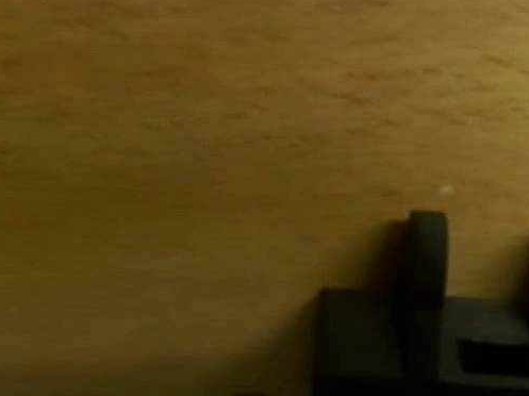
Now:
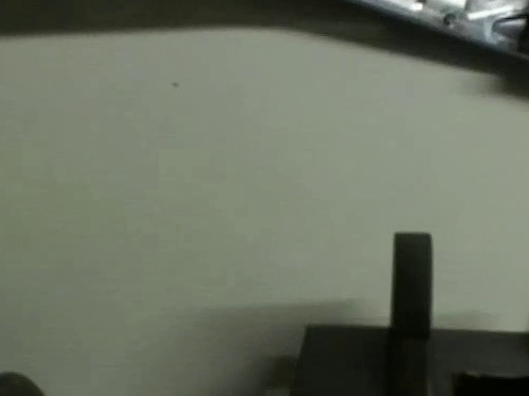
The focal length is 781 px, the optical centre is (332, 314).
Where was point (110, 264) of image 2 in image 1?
out of view
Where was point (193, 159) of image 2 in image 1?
out of view
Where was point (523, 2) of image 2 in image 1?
out of view
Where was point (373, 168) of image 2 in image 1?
out of view
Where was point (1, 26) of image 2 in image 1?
out of view
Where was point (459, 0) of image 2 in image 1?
out of view
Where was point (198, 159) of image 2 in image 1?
out of view
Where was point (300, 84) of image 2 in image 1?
out of view
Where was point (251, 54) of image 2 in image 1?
out of view
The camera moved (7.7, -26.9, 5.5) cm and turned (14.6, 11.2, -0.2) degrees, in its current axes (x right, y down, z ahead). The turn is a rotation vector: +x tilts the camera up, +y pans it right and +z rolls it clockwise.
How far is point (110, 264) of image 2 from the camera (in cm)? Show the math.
In image 1: out of view, so can't triangulate
Estimated depth ≈ 19.0 cm
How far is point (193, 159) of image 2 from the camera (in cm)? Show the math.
In image 1: out of view, so can't triangulate
Estimated depth ≈ 18.5 cm
